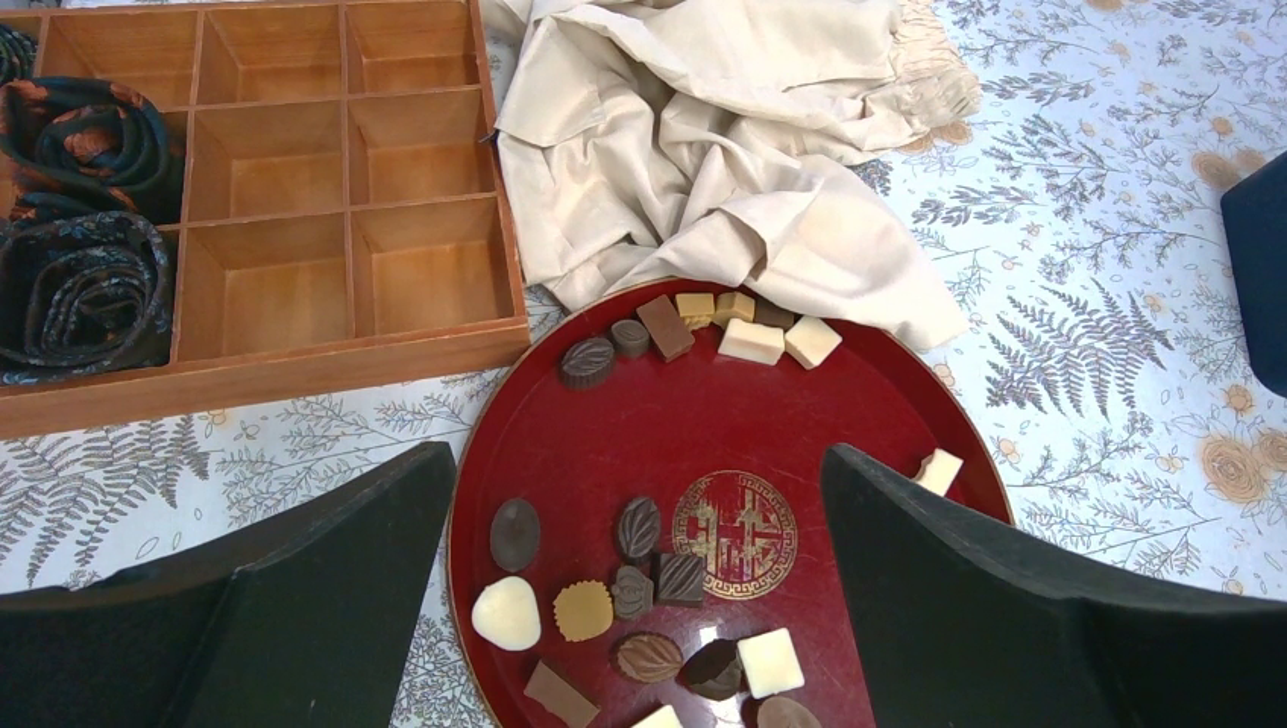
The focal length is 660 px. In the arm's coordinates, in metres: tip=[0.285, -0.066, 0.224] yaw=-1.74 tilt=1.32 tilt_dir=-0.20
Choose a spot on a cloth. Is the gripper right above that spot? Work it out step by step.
Cloth: pixel (91, 147)
Going straight down, the gripper lands at: (602, 580)
Gap right in the picture ≈ -0.273 m
Gap up in the picture ≈ 0.201 m
Picture right, in the arm's axes = (cos(yaw), sin(yaw)) = (cos(-1.74), sin(-1.74)) = (-0.168, -0.986)
Picture up, in the arm's axes = (-sin(yaw), cos(yaw)) = (0.986, -0.168)
Move = gap right · picture right + gap up · picture up = -0.273 · (-0.168, -0.986) + 0.201 · (0.986, -0.168) = (0.244, 0.235) m
New position = tip + move = (0.285, -0.066) + (0.244, 0.235) = (0.529, 0.169) m
Distance to move = √(0.244² + 0.235²) = 0.339 m
Lined up (within 0.02 m)? 0.339 ≥ 0.02, so no
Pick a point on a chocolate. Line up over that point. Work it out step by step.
Chocolate: pixel (516, 524)
Going straight down, the gripper lands at: (602, 580)
Gap right in the picture ≈ -0.045 m
Gap up in the picture ≈ 0.025 m
Picture right, in the arm's axes = (cos(yaw), sin(yaw)) = (cos(-1.74), sin(-1.74)) = (-0.168, -0.986)
Picture up, in the arm's axes = (-sin(yaw), cos(yaw)) = (0.986, -0.168)
Move = gap right · picture right + gap up · picture up = -0.045 · (-0.168, -0.986) + 0.025 · (0.986, -0.168) = (0.032, 0.040) m
New position = tip + move = (0.285, -0.066) + (0.032, 0.040) = (0.317, -0.026) m
Distance to move = √(0.032² + 0.040²) = 0.051 m
Lined up already (within 0.02 m)? 0.051 ≥ 0.02, so no
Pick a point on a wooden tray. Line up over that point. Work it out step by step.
Wooden tray: pixel (342, 235)
Going straight down, the gripper lands at: (602, 580)
Gap right in the picture ≈ -0.159 m
Gap up in the picture ≈ 0.187 m
Picture right, in the arm's axes = (cos(yaw), sin(yaw)) = (cos(-1.74), sin(-1.74)) = (-0.168, -0.986)
Picture up, in the arm's axes = (-sin(yaw), cos(yaw)) = (0.986, -0.168)
Move = gap right · picture right + gap up · picture up = -0.159 · (-0.168, -0.986) + 0.187 · (0.986, -0.168) = (0.211, 0.125) m
New position = tip + move = (0.285, -0.066) + (0.211, 0.125) = (0.496, 0.059) m
Distance to move = √(0.211² + 0.125²) = 0.245 m
Lined up already (within 0.02 m)? 0.245 ≥ 0.02, so no
